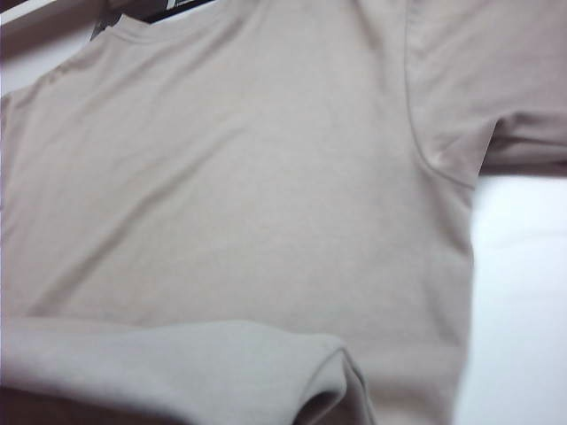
A string stretched from the spot at (88, 227) to the spot at (538, 326) would measure 13.8 inches.
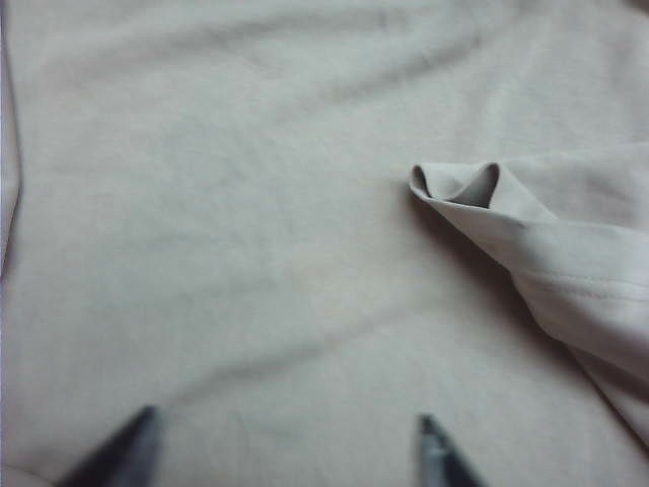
A string stretched from the spot at (39, 142) to the spot at (220, 370) would measure 6.0 inches.
